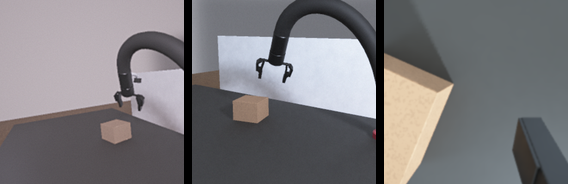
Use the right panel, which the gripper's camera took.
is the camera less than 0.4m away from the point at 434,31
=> yes
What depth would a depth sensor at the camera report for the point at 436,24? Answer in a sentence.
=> It's 0.264m away.
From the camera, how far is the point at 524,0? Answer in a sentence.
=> It's roughly 0.255m from the lens.
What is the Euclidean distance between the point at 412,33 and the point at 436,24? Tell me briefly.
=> About 0.032m, straight-line.
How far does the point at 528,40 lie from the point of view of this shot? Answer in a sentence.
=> That's 0.260m.
